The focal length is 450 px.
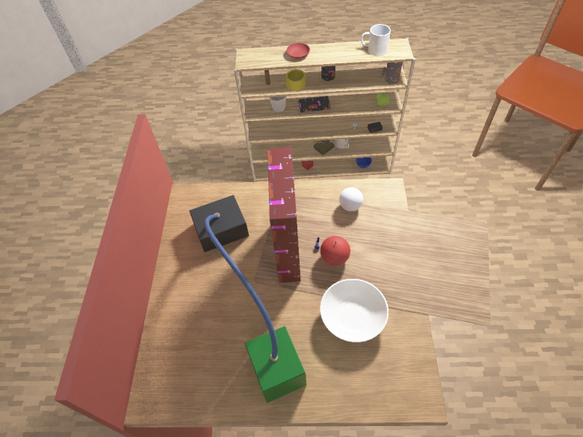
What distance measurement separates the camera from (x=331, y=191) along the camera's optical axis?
4.321ft

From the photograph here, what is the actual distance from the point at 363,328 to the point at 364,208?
0.358 metres

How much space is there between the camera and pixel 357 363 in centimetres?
102.6

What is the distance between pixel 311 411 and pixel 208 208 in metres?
0.576

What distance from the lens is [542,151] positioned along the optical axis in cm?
259.4

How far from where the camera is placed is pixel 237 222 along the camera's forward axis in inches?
46.80

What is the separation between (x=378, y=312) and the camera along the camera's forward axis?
1074mm

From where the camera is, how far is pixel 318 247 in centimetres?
119.5

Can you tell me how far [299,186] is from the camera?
4.381 feet

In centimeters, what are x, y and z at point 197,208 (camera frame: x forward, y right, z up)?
(122.2, -25.7, 2.7)

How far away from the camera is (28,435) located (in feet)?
6.037

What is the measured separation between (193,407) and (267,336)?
0.229 m

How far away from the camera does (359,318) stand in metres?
1.082

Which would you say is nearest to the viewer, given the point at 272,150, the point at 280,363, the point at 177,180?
the point at 280,363

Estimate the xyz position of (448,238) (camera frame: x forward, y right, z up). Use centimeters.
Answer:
(120.5, 42.3, -5.4)

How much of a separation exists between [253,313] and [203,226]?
0.874ft

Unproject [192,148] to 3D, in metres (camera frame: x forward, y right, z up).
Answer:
(2.739, -0.608, 0.426)

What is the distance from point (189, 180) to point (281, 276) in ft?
5.296

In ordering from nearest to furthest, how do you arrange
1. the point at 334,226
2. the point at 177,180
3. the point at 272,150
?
the point at 272,150, the point at 334,226, the point at 177,180

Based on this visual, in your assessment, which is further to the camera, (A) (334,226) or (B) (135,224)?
(A) (334,226)

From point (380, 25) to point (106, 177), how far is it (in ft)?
5.690

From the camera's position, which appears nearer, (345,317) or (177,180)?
(345,317)
